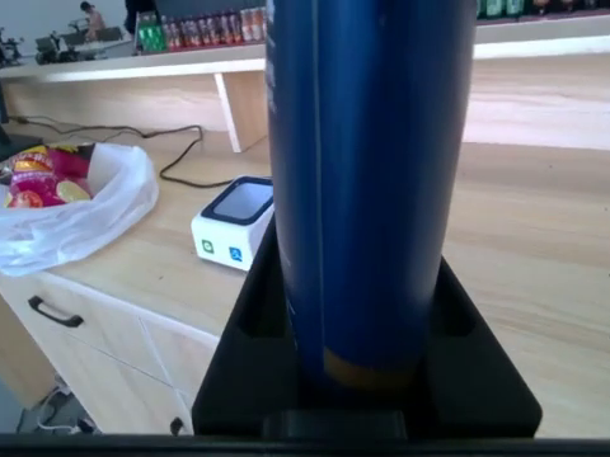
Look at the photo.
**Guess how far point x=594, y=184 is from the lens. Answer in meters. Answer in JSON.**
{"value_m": 0.501}

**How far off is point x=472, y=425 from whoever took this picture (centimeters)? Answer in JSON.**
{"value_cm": 6.5}

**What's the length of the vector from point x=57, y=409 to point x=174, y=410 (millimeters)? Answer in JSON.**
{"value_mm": 1259}

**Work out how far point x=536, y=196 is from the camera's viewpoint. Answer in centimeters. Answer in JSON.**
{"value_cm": 50.2}

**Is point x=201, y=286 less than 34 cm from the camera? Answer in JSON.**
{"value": false}

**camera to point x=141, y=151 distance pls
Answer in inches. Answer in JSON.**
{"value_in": 28.0}

